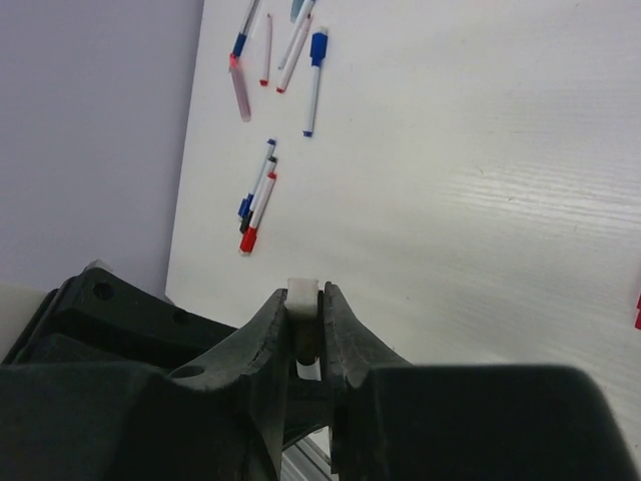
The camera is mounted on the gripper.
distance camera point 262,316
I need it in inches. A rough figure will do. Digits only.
4
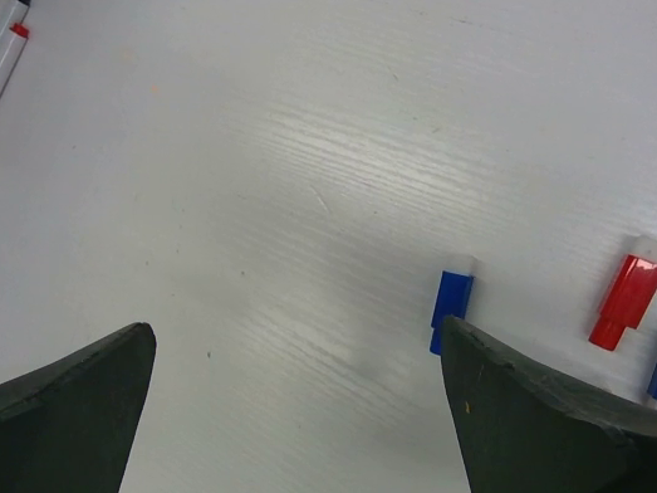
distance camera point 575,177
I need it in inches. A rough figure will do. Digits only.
7
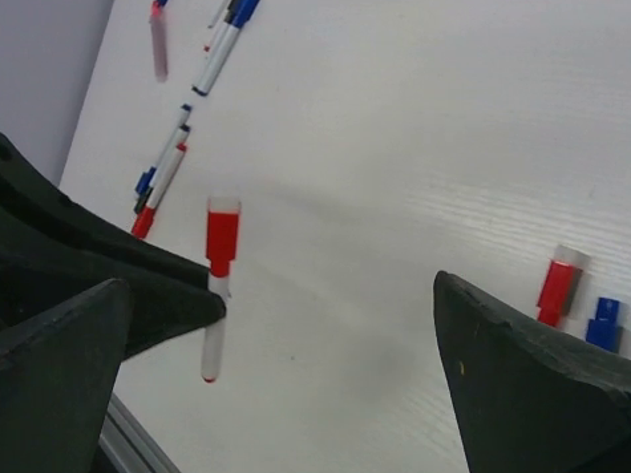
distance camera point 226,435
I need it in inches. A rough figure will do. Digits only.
15
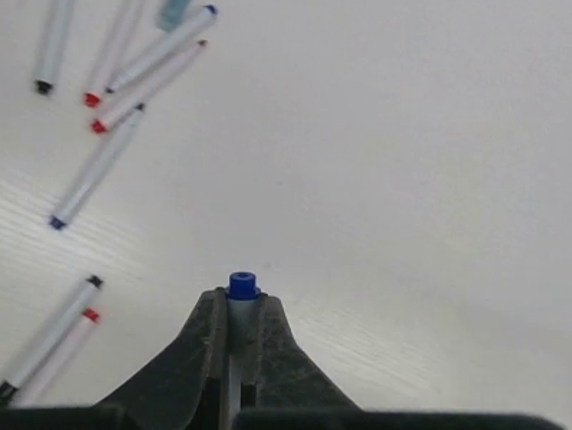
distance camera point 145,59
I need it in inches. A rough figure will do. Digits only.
13
